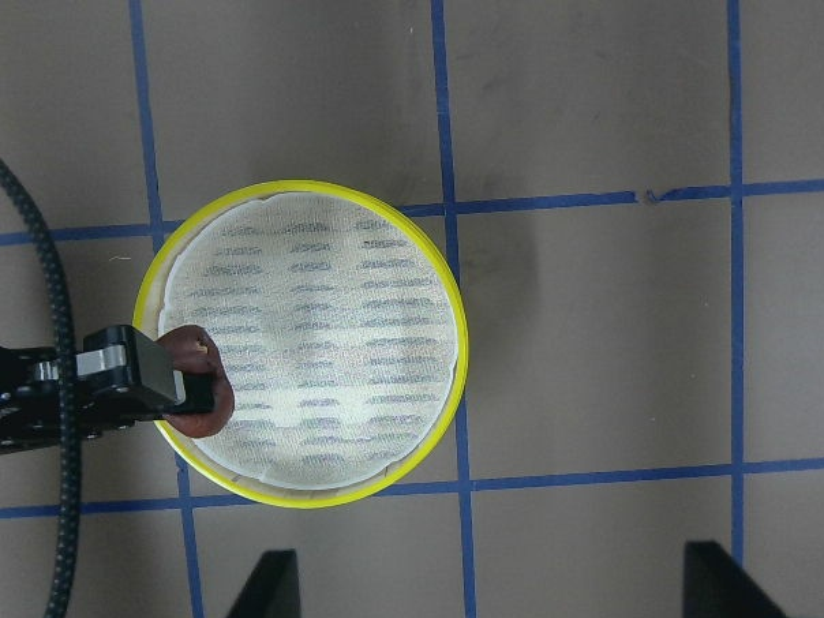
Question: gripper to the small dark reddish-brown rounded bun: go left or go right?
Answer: left

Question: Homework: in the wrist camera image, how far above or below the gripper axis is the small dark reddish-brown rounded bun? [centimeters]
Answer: up by 2.8

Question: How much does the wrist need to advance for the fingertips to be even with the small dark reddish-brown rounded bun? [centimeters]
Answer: 20.1

